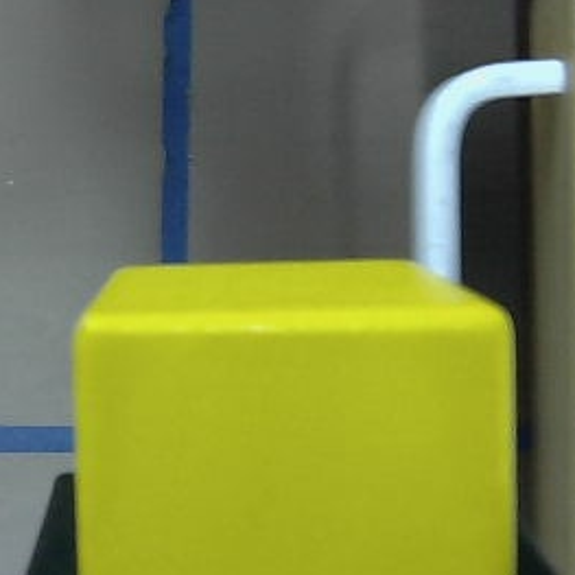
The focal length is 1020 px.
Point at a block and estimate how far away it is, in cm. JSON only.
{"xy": [291, 534], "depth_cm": 11.4}
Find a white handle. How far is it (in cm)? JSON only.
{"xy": [449, 171], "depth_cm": 25.0}
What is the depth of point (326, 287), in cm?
13.3
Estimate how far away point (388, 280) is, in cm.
13.7
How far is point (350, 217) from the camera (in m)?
0.39
